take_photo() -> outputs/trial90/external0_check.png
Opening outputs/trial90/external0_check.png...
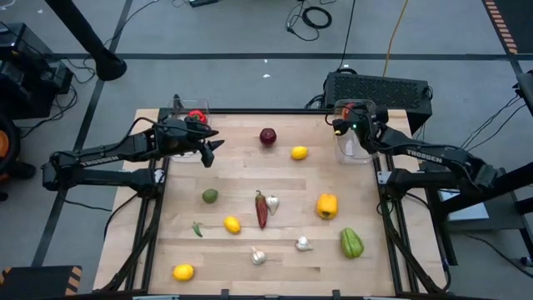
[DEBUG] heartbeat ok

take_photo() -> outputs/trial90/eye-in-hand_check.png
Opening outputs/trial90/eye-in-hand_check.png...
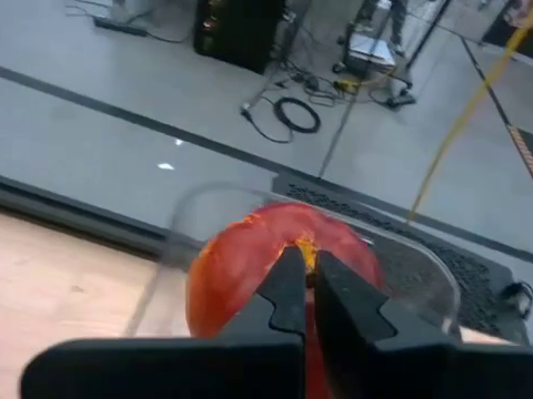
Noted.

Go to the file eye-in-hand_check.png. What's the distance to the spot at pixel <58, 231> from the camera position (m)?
0.28 m
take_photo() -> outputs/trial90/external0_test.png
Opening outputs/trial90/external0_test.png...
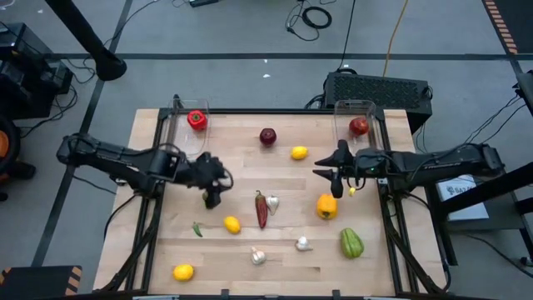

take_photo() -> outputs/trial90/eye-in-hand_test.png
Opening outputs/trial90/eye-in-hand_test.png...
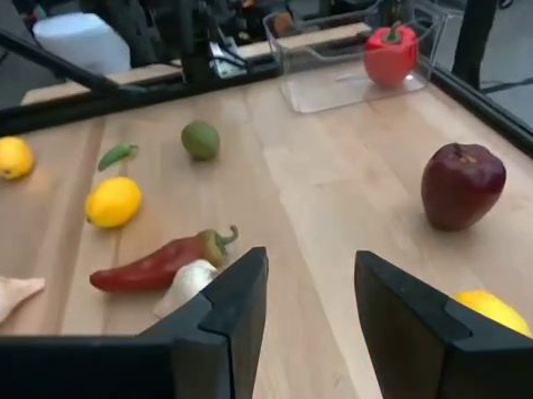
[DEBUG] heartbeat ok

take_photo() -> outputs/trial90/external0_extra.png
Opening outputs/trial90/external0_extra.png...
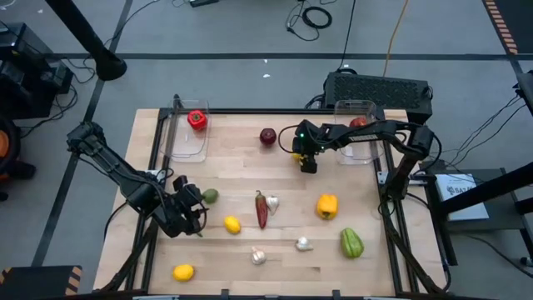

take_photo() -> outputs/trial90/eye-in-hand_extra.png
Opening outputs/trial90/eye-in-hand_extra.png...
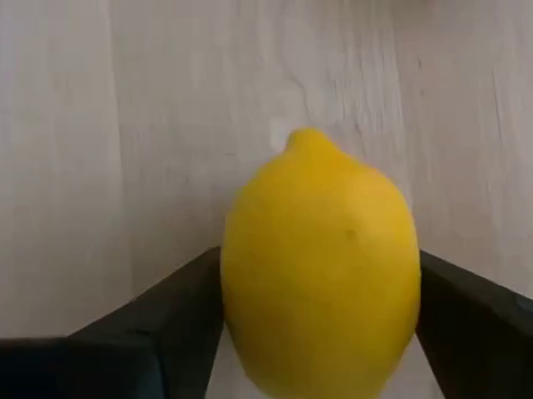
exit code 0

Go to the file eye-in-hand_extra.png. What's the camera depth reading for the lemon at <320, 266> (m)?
0.07 m
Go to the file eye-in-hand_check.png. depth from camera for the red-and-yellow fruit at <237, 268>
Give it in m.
0.11 m
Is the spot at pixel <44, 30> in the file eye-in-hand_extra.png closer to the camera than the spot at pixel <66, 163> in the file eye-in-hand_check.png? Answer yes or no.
yes
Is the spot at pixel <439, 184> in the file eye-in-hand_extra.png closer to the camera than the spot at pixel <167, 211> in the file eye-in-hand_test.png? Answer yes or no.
yes
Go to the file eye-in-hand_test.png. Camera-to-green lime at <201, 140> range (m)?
0.48 m
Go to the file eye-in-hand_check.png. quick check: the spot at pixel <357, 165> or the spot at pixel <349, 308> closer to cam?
the spot at pixel <349, 308>
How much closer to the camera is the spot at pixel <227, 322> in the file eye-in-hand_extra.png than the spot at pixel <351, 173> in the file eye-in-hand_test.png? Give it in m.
0.35 m
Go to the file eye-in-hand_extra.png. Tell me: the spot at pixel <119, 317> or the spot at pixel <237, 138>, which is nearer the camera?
the spot at pixel <119, 317>
